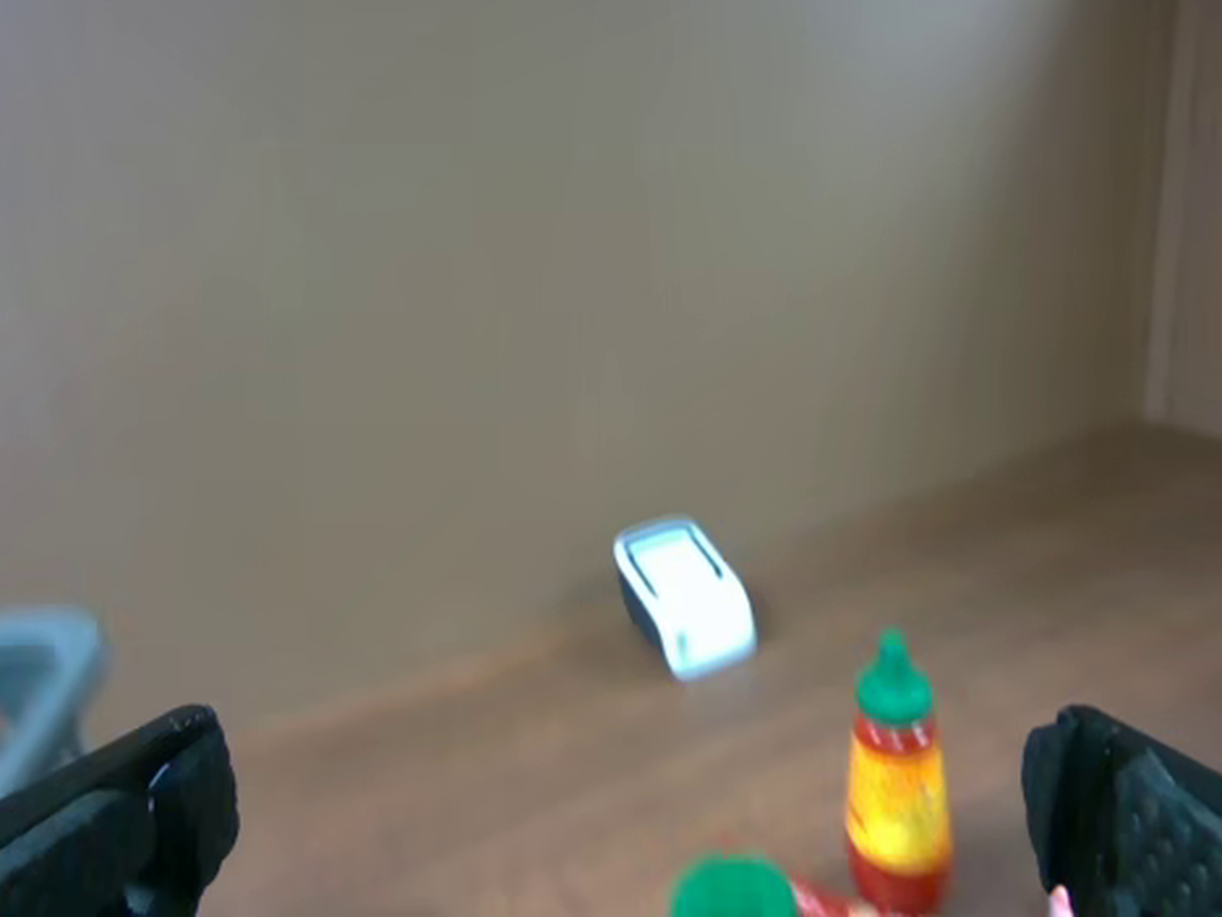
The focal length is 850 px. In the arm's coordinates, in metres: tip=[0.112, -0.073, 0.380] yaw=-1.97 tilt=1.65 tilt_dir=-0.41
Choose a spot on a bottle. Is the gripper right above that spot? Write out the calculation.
Bottle: at (896, 824)
Where the gripper would land: below the picture
Offset right in the picture ≈ 0.100 m
Offset up in the picture ≈ 0.284 m
Picture right, in the arm's axes = (cos(yaw), sin(yaw)) = (cos(-1.97), sin(-1.97)) = (-0.389, -0.921)
Picture up, in the arm's axes = (-sin(yaw), cos(yaw)) = (0.921, -0.389)
Move = offset right × picture right + offset up × picture up = 0.100 × (-0.389, -0.921) + 0.284 × (0.921, -0.389) = (0.223, -0.203) m
New position = tip + move = (0.112, -0.073) + (0.223, -0.203) = (0.335, -0.276) m
Length of the move = √(0.223² + (-0.203)²) = 0.302 m
Lined up (within 0.02 m)? 0.302 ≥ 0.02, so no
